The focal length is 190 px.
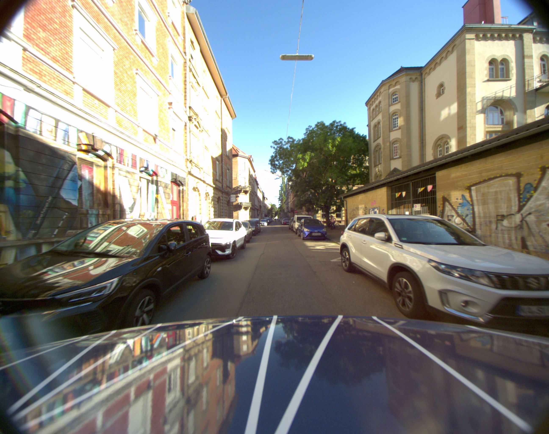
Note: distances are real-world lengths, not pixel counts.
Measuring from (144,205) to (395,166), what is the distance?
20.5 m

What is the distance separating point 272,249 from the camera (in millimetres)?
10301

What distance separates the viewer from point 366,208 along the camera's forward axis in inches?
544

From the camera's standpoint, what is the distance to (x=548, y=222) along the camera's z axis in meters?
4.59

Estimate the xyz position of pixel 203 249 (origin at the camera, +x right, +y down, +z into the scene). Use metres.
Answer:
(-1.84, 0.77, 4.92)

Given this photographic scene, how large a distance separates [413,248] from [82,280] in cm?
570

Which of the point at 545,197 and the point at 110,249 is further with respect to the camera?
the point at 545,197

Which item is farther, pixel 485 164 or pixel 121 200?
pixel 121 200

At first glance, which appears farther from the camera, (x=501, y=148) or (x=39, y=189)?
(x=501, y=148)

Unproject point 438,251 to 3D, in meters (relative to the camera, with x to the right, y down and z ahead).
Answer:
(2.66, 0.53, 3.16)

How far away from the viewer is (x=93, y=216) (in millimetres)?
6329

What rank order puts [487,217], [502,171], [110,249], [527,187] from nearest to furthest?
[110,249]
[527,187]
[502,171]
[487,217]

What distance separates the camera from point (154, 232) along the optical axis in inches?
141

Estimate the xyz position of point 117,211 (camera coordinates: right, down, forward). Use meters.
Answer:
(-5.88, -0.28, 7.17)

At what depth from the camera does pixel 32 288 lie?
209cm

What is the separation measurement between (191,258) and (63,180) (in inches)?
182

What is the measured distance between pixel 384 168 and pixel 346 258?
696 inches

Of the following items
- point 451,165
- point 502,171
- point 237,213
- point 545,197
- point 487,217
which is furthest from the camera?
point 237,213

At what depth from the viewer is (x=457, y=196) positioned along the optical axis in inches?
272

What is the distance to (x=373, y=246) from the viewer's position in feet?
12.8

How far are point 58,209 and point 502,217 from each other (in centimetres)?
1239

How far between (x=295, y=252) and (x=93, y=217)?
25.8ft

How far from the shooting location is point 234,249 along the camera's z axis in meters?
7.86
